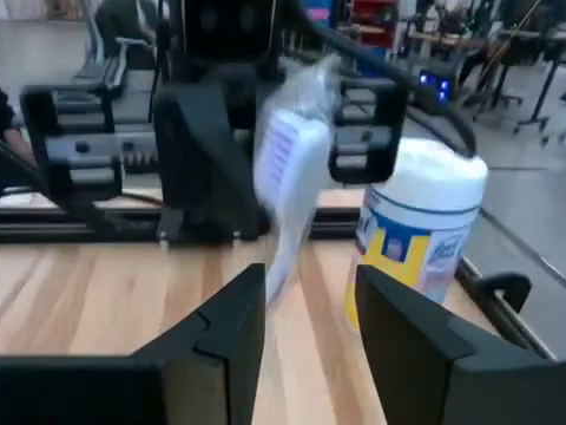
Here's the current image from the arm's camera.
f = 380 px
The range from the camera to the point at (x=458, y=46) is 463 cm.
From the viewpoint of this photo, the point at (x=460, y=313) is 48 cm away.
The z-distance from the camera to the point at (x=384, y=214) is 36 cm.
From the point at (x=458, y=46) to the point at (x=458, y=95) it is 56 cm.
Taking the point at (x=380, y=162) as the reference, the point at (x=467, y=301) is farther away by 29 cm.
